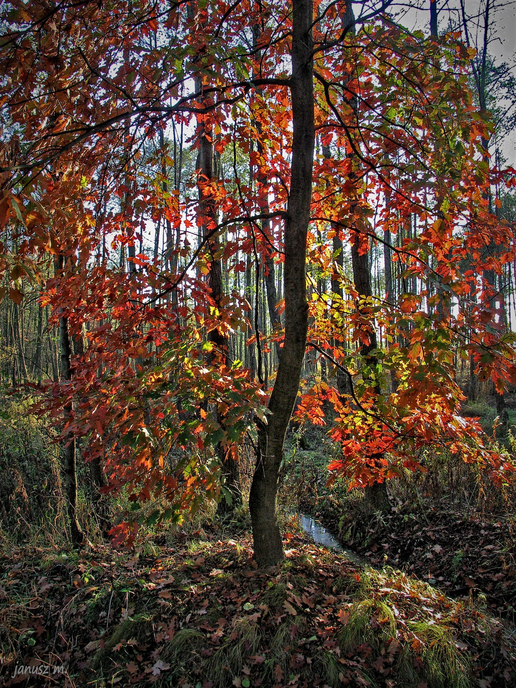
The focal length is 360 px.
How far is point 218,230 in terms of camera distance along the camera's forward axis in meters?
3.11

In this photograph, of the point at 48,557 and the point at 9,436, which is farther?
the point at 9,436

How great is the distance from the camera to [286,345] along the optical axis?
297 cm

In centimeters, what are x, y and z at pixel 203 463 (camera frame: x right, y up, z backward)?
(-36, -79, -238)

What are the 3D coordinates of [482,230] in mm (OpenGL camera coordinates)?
(1708, 866, -2730)

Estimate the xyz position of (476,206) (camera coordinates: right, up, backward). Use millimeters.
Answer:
(1641, 1032, -2695)

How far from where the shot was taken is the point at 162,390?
2303 mm

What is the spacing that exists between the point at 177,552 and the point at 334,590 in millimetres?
1797

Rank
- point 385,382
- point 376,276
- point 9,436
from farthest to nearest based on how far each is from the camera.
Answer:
point 376,276 → point 9,436 → point 385,382

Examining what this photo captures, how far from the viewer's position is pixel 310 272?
390 centimetres

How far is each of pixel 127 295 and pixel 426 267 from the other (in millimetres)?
2102

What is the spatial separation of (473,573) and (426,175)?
4.20 meters

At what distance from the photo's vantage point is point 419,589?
132 inches

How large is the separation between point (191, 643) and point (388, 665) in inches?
56.7

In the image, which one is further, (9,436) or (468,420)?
(9,436)

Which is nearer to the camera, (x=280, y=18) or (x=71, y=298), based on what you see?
(x=71, y=298)

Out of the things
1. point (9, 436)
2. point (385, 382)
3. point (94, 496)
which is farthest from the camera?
point (9, 436)

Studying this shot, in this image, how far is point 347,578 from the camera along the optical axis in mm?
3416

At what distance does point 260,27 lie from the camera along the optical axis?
15.2ft

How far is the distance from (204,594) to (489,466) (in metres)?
3.49

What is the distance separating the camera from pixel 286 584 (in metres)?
3.06

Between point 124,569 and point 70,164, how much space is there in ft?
12.0

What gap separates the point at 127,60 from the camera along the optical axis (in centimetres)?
250
